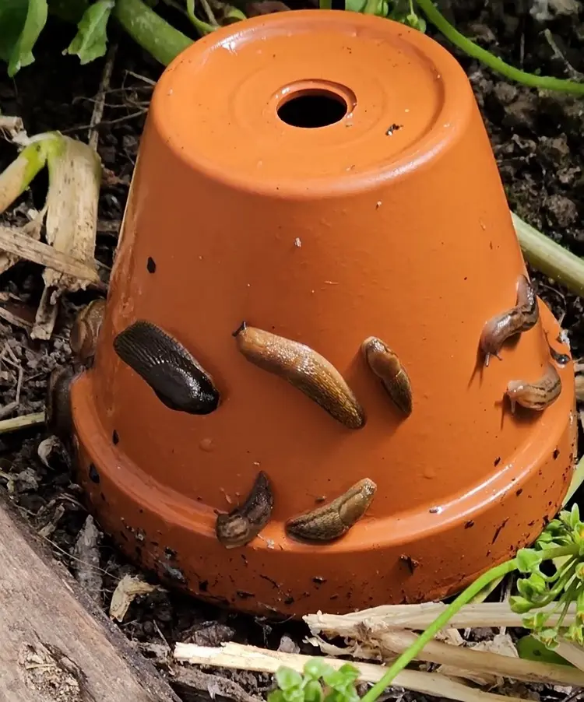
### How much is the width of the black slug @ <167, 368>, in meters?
0.017 meters.

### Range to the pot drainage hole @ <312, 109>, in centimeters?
46.6 centimeters.

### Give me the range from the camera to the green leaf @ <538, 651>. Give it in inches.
17.8 inches.

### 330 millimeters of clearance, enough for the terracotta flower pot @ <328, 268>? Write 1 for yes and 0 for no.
1

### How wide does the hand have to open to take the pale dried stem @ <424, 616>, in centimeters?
0.9 centimeters.

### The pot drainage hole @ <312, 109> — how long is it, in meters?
0.024 meters.

